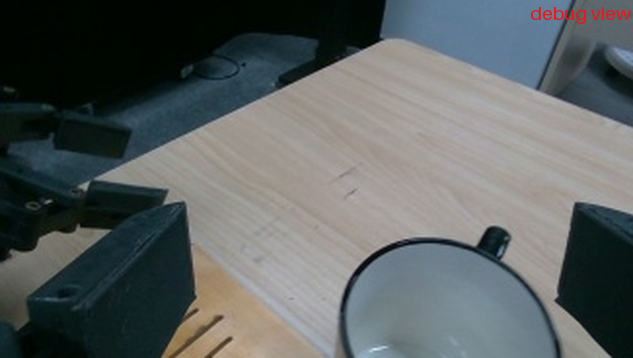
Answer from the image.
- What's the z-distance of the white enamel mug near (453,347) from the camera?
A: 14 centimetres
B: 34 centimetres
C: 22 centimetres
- C
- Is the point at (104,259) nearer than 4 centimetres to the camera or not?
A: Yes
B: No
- B
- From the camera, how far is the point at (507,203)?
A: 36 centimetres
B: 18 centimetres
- A
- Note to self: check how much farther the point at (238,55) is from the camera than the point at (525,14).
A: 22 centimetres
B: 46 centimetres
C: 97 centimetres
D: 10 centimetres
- B
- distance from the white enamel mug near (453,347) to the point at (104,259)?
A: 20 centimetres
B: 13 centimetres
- A
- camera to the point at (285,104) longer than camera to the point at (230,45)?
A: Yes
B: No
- B
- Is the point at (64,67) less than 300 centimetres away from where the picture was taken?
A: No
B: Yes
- B
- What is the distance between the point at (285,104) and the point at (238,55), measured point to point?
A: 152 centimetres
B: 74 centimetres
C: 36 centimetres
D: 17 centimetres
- A
